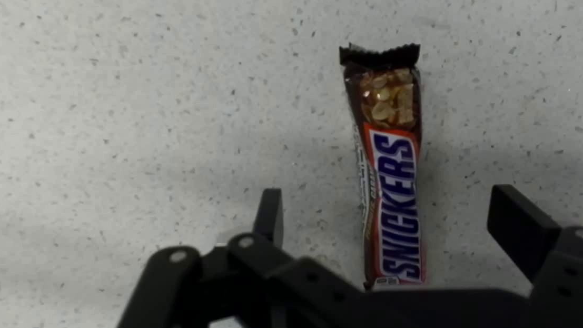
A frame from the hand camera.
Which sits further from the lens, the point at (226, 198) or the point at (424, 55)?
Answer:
the point at (226, 198)
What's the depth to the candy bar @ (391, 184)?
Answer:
6.5 in
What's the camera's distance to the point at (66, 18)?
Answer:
7.0 in
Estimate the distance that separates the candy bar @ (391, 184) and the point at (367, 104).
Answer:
1.4 in
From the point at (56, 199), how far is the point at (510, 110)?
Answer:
9.1 in
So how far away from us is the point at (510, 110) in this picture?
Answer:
7.0 in
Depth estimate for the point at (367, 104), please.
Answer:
6.3 in
